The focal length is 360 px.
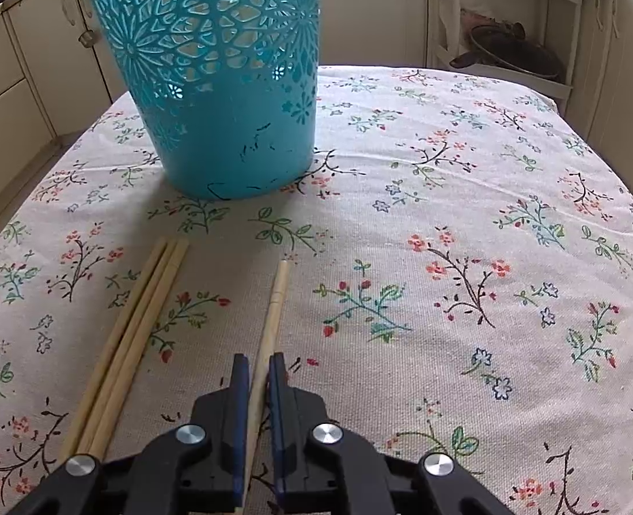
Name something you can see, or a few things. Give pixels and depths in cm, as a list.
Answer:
- floral worktop (491, 215): 18.9 cm
- single chopstick (270, 315): 14.3 cm

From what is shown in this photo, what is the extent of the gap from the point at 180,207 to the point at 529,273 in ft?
0.650

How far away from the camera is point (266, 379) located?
0.125m

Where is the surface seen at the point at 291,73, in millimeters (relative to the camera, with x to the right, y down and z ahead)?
(-10, -93, 162)

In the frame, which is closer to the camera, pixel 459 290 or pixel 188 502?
pixel 188 502

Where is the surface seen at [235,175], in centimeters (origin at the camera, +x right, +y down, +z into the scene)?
(-4.4, -4.6, 18.9)

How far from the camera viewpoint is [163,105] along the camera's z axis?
0.154 meters

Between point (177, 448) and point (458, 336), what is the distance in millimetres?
114

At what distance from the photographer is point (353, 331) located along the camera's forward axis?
0.140m

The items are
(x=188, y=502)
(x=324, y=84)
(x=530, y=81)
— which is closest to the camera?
(x=188, y=502)

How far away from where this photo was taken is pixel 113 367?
4.84 inches

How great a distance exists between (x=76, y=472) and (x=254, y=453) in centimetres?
6.6

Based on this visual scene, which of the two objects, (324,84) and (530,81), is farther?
(530,81)

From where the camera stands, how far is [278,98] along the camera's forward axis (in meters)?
0.166

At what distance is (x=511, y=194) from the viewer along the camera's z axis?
0.204m

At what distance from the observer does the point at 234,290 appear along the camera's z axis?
0.511 ft

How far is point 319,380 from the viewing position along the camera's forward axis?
0.126 metres

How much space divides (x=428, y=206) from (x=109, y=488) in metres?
0.194
